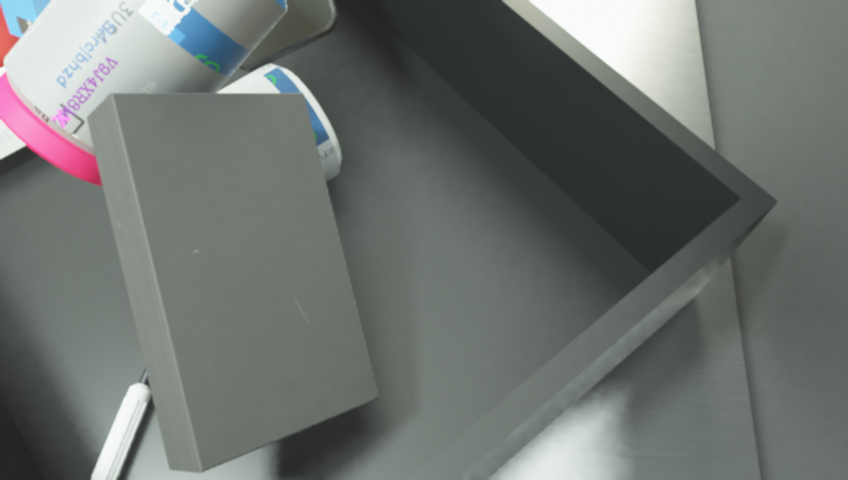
How far away from the viewer does the box at 230,268 sit? No need to be exact. Tell me briefly.
Answer: About 329 mm.
Which one is less deep in the scene, the spot at 467,267 or the jar at 119,60? Tell me briefly.
Answer: Going with the jar at 119,60.
please estimate depth for the spot at 227,363
No need to be exact. Tell me briefly.
Answer: I'd say 319 mm.
Who is nearer to the camera, the spot at 265,435 or the spot at 467,1? Tell me briefly.
Answer: The spot at 265,435, by the look of it.
Kindly provide the distance between the box at 230,268 and the spot at 570,189. No need to be exact. Tell me briefly.
Answer: About 254 mm, straight-line.
How much extra distance from the camera does the spot at 570,189 have compared with the spot at 167,192? No need to be exact. Tell me briefly.
Answer: 167 mm more distance.
What depth does the camera see the spot at 100,349 at? No need to be exact. Tell me briefly.
Answer: Depth: 436 mm.
